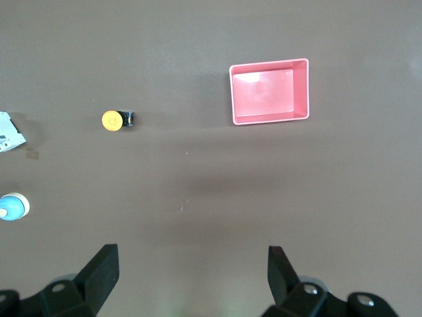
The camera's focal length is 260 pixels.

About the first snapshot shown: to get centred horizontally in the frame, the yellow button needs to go right.
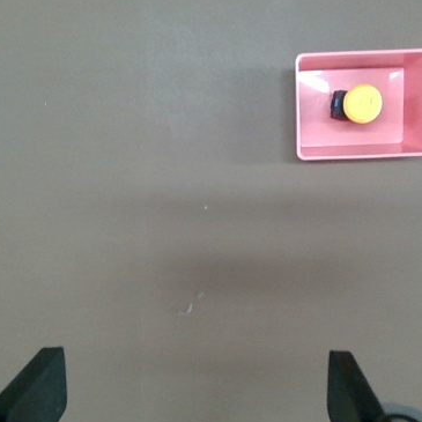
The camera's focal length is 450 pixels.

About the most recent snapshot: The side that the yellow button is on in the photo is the right.
